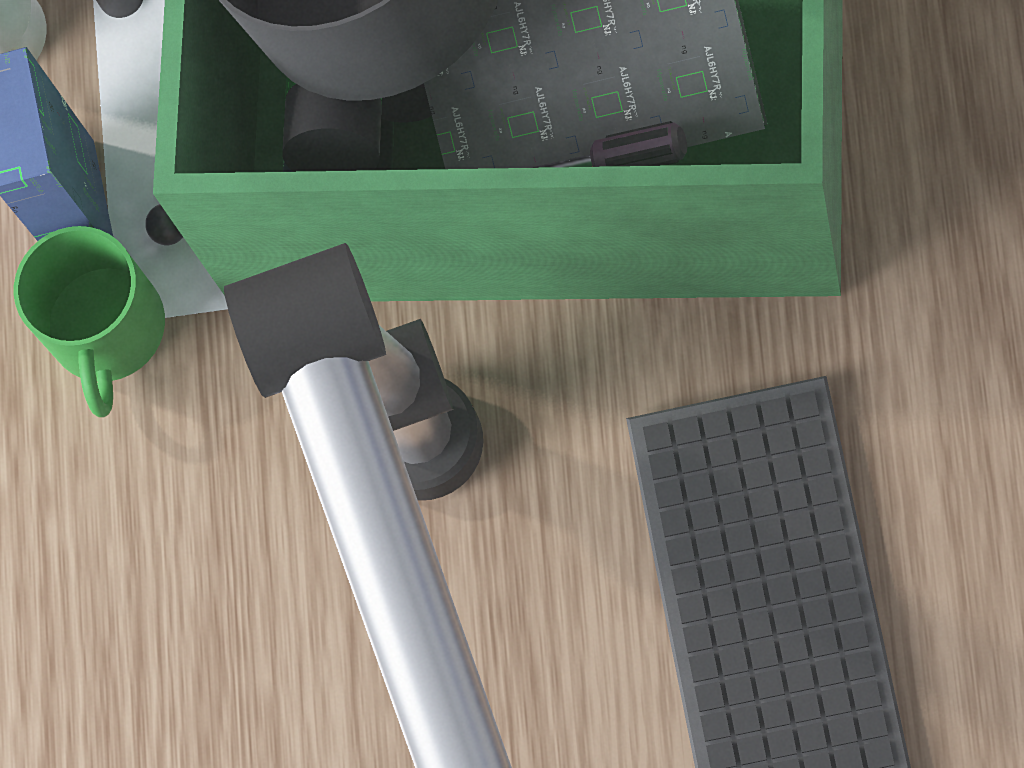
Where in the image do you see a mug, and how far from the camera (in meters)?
[90, 308], 2.396 meters

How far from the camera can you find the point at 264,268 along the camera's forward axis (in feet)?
7.594

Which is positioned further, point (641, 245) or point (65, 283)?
point (65, 283)

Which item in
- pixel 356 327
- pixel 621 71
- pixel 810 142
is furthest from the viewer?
pixel 621 71

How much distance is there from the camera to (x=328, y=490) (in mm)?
1789

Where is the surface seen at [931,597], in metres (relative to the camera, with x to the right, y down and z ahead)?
(0.262, 0.133, 2.271)

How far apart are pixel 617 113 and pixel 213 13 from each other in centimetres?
26.2

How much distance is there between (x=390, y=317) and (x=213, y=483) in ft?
0.517

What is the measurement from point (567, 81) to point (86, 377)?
1.175ft

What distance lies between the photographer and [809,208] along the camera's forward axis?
2169 millimetres

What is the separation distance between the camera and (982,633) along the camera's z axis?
7.417 ft

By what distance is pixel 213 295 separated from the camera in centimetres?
239.2

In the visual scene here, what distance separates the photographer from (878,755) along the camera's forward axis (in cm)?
223.1

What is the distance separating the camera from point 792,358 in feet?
7.633

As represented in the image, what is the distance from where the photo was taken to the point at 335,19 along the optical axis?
7.375ft

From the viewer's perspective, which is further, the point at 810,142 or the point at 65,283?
the point at 65,283

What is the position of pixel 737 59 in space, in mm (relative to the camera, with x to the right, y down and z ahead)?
(140, -202, 2263)

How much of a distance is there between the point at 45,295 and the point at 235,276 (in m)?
0.137

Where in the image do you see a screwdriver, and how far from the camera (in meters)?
[634, 148], 2.249 meters
